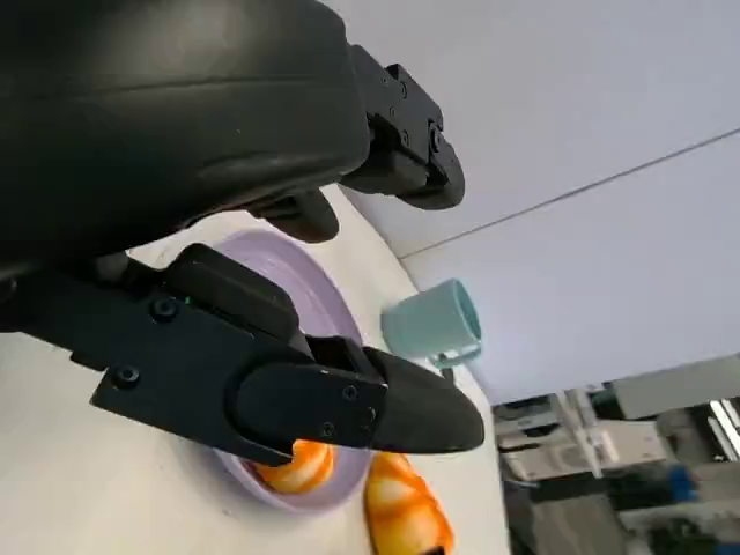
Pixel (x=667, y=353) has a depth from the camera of 74 cm.
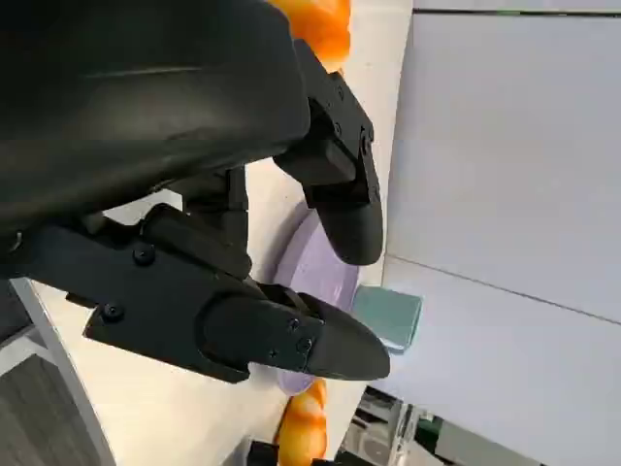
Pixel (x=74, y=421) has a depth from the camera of 106 cm.
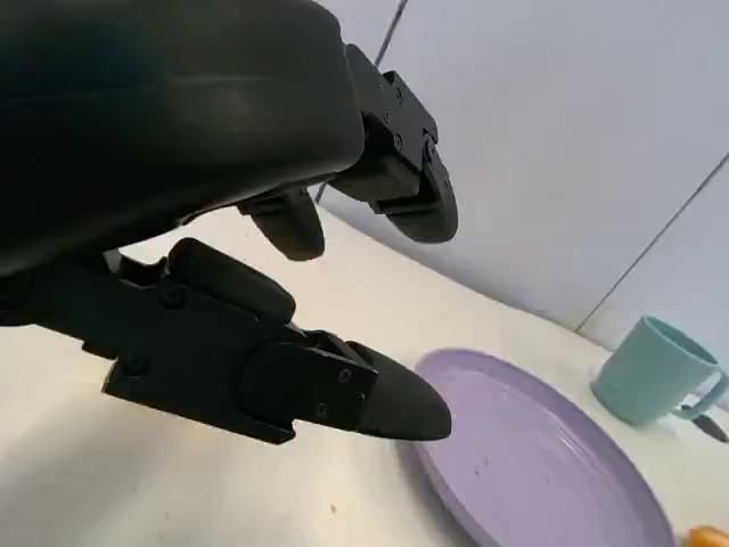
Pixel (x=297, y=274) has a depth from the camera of 45 cm.
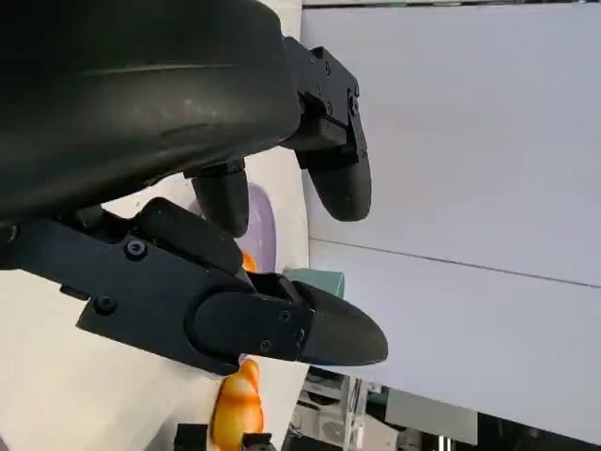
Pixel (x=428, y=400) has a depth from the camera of 153 cm.
